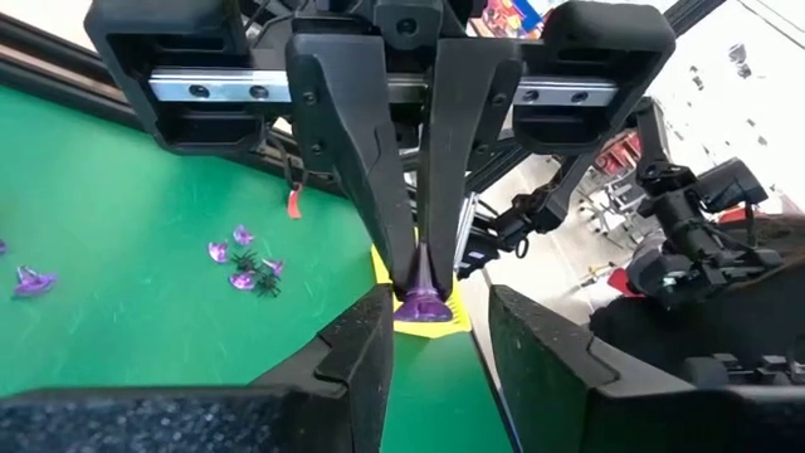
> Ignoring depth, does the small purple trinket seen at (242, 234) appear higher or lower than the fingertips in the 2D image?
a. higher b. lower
a
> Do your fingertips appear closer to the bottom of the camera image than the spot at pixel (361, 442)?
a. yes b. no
b
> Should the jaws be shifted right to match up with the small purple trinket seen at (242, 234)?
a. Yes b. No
b
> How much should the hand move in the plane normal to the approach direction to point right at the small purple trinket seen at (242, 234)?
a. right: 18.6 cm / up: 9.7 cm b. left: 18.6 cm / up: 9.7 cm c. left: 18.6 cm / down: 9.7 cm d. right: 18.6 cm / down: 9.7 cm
c
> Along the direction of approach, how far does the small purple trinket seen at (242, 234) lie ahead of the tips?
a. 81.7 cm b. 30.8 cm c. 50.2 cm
b
